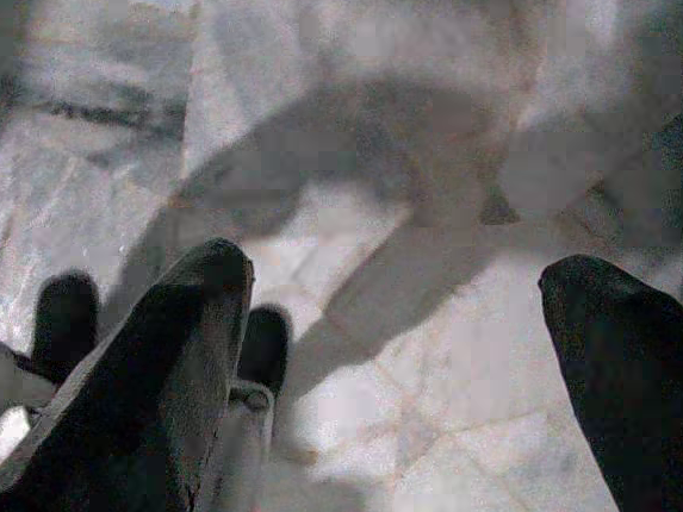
The image puts point (472, 44) at a depth of 65 centimetres.
From the lens, point (213, 420) is about 8 centimetres away.
Point (371, 380) sits 65 centimetres from the camera.
Along the camera's viewing axis, point (386, 511) is 65 centimetres out.
Point (273, 382) sits 60 centimetres from the camera.
The estimated distance from point (472, 44) to point (379, 77) is 14 centimetres.
The distance between the lens and point (379, 77) is 64 centimetres.
In camera coordinates, point (106, 187) has a depth of 62 centimetres.
